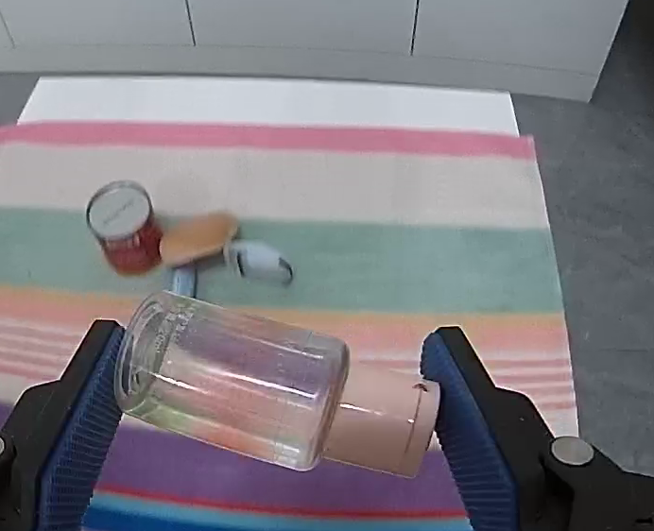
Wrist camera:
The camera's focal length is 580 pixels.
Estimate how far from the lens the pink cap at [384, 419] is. 100 mm.
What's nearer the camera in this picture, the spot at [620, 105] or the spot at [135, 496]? The spot at [135, 496].
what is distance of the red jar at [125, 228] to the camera 434 mm.
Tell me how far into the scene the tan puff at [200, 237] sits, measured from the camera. 457 mm.
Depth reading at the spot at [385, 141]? 560 mm.
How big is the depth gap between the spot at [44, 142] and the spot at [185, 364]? 452 mm.
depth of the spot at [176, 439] 412 mm.
